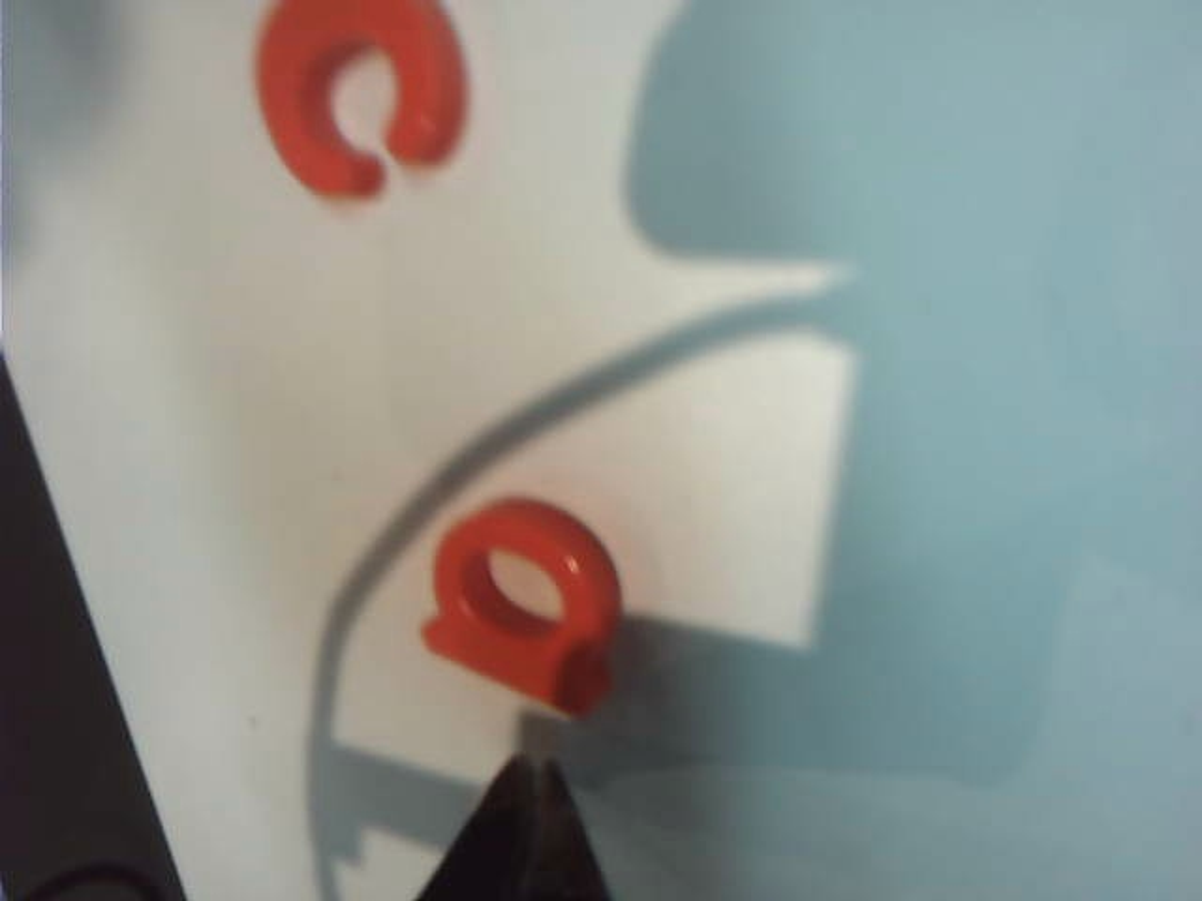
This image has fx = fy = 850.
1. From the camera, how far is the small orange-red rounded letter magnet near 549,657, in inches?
Its depth is about 3.9in.
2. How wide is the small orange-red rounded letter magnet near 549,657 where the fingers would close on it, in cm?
Probably around 2.3cm.
